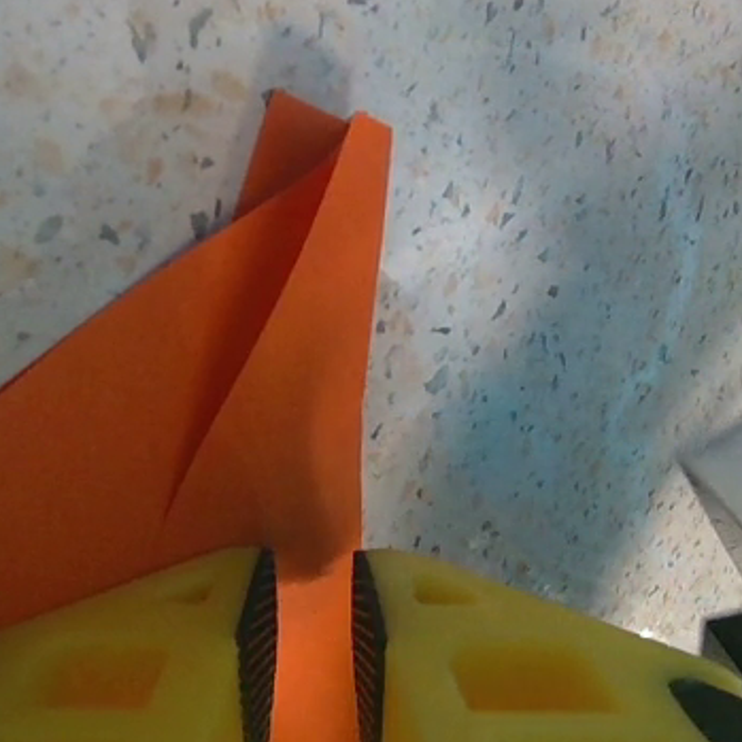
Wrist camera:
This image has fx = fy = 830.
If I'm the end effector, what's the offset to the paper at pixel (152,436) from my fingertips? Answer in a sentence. The fingertips will meet the paper at pixel (152,436) after a gripper-frame move of 1.5cm to the left, 2.5cm up and 0.5cm back.
